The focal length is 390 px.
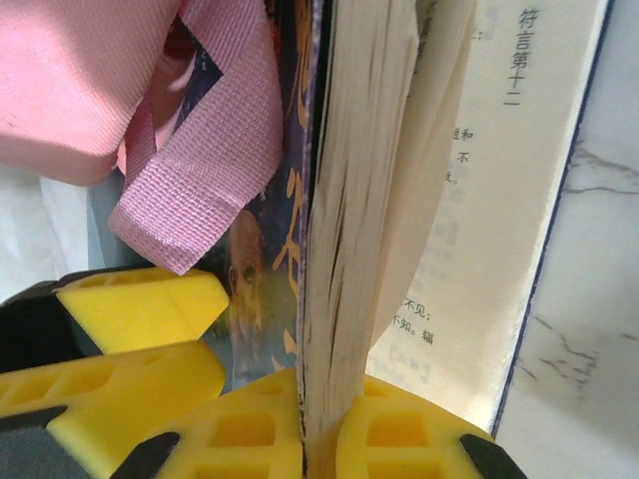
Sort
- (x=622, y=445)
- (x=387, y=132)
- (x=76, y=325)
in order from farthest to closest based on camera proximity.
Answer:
(x=76, y=325) → (x=622, y=445) → (x=387, y=132)

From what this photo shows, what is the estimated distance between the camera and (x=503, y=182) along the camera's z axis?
8.8cm

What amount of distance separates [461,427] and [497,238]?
4.4 cm

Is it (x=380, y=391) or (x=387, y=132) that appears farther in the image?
(x=380, y=391)

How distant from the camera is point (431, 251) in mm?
104

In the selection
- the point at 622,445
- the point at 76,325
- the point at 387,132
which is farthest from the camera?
the point at 76,325

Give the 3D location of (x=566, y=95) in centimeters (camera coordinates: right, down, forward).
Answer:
(4.8, -2.9, 7.6)

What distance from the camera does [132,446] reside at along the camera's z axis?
0.087 m

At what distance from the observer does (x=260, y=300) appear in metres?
0.139

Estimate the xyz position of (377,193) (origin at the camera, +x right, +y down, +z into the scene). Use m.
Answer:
(0.009, -0.008, 0.063)

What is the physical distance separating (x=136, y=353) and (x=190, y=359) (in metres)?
0.015

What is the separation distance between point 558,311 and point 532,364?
0.58 inches

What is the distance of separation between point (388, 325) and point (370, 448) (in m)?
0.057

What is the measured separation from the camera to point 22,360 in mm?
144

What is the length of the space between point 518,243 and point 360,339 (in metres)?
0.044

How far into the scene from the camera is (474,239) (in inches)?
3.73

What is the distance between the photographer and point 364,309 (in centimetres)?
7.0

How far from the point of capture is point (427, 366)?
111 millimetres

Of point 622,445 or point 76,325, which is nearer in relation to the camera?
point 622,445

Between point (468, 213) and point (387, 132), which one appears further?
point (468, 213)

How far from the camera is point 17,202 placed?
0.519m

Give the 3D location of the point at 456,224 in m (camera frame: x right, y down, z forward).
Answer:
(0.034, -0.005, 0.097)

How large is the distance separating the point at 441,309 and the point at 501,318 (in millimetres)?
16
